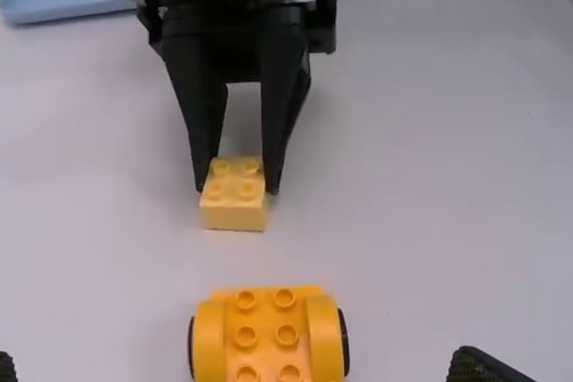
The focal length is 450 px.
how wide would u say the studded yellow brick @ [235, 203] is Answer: 3.2 centimetres
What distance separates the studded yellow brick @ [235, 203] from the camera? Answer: 22.5 centimetres
